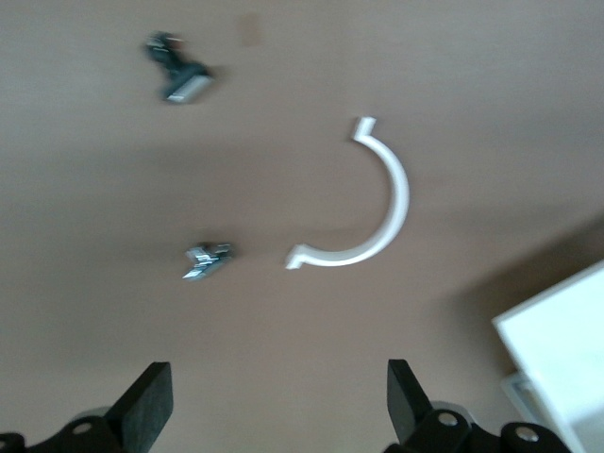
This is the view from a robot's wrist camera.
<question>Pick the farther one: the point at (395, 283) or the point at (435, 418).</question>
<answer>The point at (395, 283).</answer>
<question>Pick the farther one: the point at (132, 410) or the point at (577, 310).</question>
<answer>The point at (577, 310).</answer>
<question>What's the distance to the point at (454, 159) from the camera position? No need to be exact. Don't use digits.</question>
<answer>Forty-two centimetres.</answer>
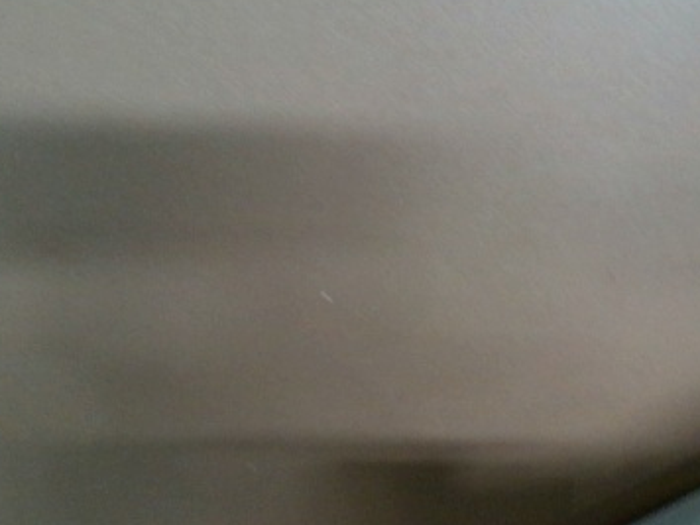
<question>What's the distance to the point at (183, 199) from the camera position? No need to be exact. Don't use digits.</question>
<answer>Seventeen centimetres.</answer>
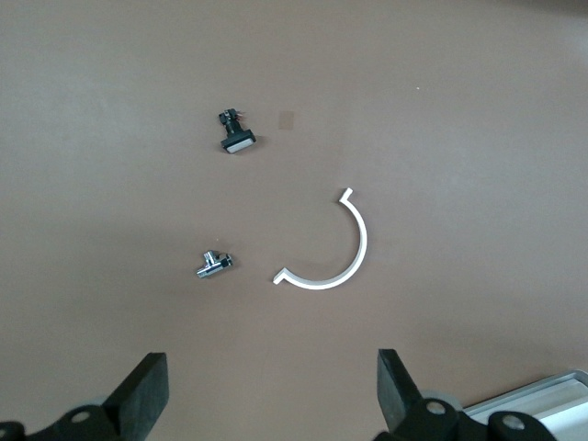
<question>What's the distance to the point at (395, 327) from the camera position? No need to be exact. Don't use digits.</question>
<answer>Sixty centimetres.</answer>
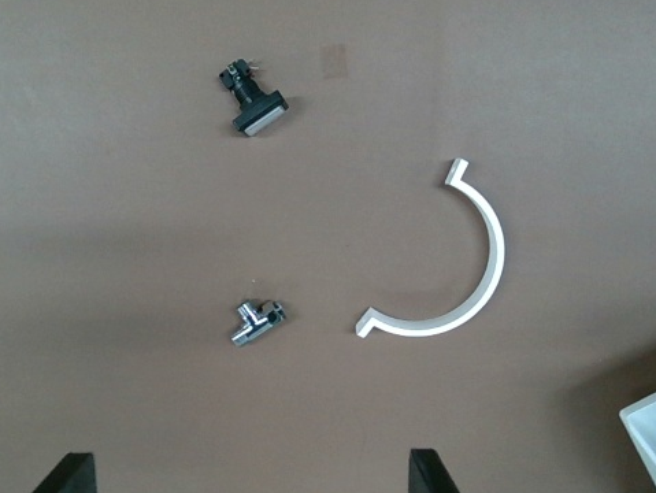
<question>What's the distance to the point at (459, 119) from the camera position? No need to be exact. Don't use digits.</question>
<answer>Fifty-one centimetres.</answer>
